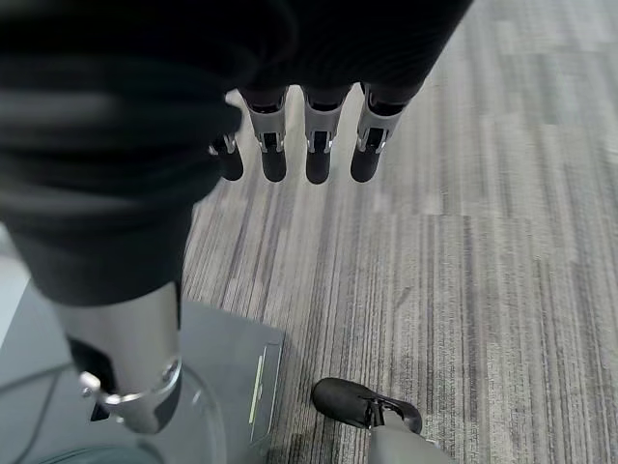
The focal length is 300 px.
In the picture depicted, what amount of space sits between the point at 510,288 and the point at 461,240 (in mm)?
119

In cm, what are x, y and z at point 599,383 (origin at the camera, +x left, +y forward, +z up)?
(-49.7, 48.3, -22.5)

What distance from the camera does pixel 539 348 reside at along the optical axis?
515 millimetres

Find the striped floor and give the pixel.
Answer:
(463, 271)

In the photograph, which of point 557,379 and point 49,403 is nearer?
point 49,403

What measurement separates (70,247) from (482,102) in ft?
2.77

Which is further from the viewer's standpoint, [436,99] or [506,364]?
[436,99]

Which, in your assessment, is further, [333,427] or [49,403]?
[333,427]

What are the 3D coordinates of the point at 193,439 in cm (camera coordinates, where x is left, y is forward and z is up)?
(9.5, 28.8, -18.4)

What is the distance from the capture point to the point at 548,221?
1.890ft

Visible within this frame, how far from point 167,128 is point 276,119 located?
0.326 feet

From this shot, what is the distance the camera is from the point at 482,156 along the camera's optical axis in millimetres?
645

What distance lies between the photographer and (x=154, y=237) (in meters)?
0.06

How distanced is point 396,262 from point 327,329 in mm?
190

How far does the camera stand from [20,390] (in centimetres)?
14.8

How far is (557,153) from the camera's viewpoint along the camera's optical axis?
0.61m

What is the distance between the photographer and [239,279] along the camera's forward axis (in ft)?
2.17

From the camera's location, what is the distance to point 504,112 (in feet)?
2.18
